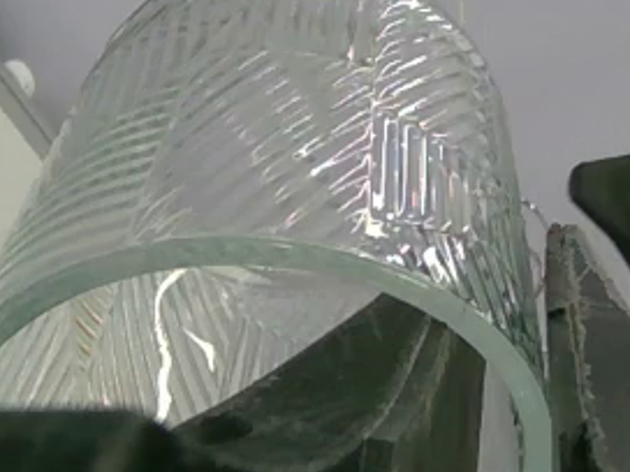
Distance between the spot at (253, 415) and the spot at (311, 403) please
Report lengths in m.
0.005 m.
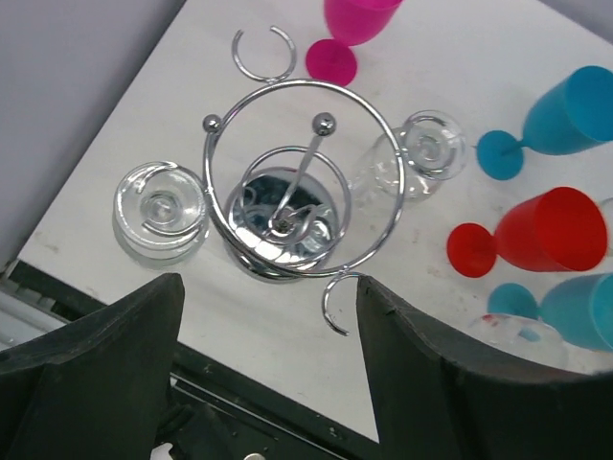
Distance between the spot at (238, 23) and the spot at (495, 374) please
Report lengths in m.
0.601 m.
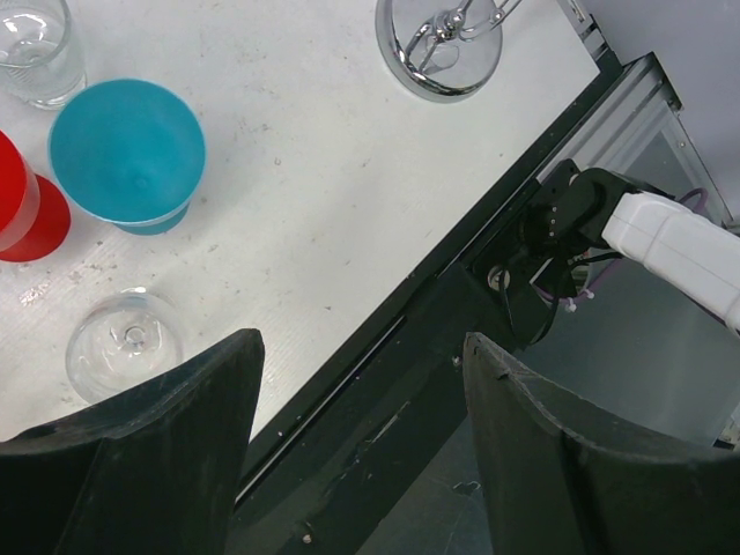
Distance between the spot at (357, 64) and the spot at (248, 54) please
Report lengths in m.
0.111 m.
